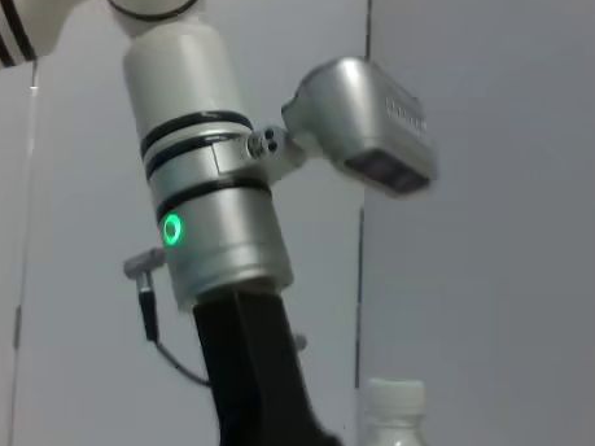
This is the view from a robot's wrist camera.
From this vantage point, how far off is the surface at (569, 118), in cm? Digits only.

73.6

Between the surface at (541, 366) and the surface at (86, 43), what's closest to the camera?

surface at (541, 366)

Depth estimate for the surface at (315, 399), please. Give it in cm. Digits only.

94.8

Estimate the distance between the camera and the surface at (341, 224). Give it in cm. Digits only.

98.1

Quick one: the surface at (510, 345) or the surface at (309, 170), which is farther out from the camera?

surface at (309, 170)

